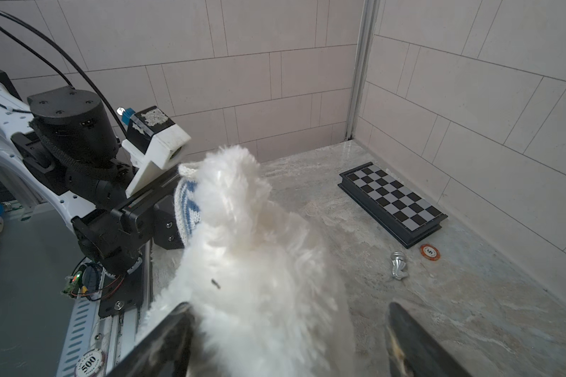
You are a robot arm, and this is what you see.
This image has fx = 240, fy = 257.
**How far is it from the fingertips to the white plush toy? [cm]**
1.6 centimetres.

